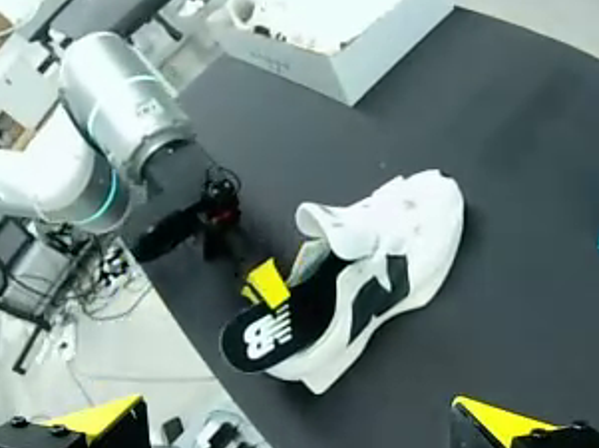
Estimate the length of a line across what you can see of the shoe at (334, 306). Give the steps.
Real size ≈ 25.6 cm
Edge pixels: (290, 380), (412, 176)
Apparent size = √((412 − 290)² + (380 − 176)²) = 238 px
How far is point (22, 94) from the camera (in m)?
2.870
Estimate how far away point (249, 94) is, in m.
0.726
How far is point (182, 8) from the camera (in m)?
3.065
